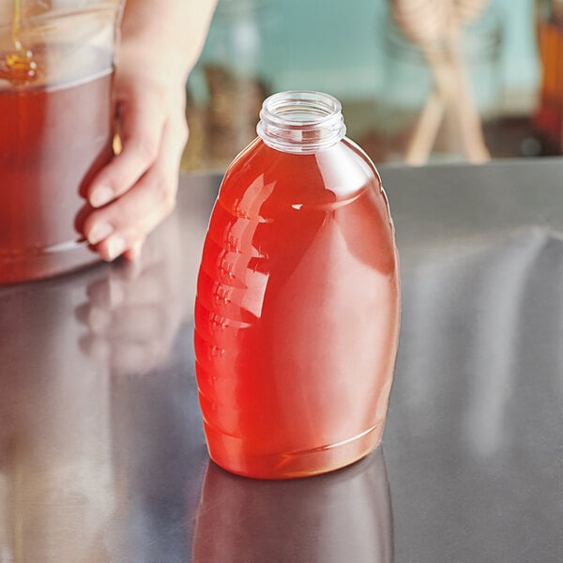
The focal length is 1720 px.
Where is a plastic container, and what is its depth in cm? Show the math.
Position in the image: (296, 299)
Edge pixels: (288, 477), (308, 94)
Size in the image = √((308 − 288)² + (477 − 94)²) = 384 px
Physical size ≈ 16.6 cm
Distance from the camera = focal length × physical size / size in the image = 1720 × 16.6 / 384 = 74.4 cm
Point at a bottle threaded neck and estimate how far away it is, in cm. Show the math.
Position in the image: (301, 121)
Edge pixels: (258, 122), (343, 121)
Size in the image = √((343 − 258)² + (122 − 121)²) = 85 px
Physical size ≈ 3.7 cm
Distance from the camera = focal length × physical size / size in the image = 1720 × 3.7 / 85 = 74.9 cm
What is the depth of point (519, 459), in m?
0.793
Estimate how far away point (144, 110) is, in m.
0.994
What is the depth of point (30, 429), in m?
0.819
